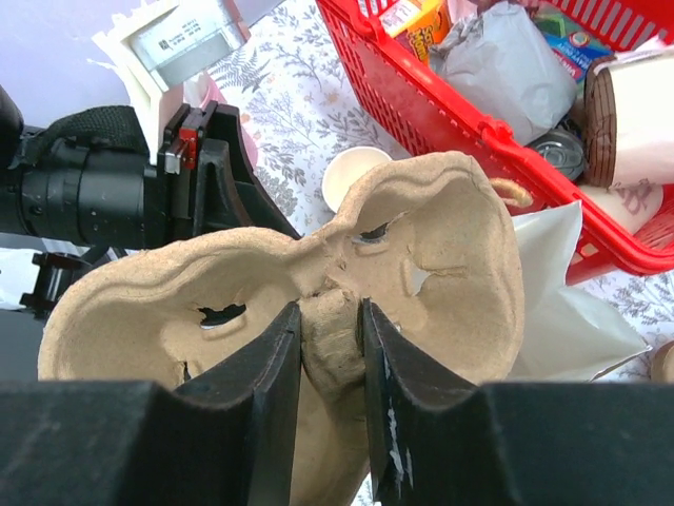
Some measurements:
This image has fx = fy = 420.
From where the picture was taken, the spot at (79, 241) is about 211 mm away.
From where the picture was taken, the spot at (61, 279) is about 482 mm away.
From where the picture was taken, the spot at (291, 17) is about 713 mm away.
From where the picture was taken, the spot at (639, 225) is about 412 mm away.
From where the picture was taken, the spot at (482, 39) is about 399 mm away.
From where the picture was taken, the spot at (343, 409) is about 142 mm away.
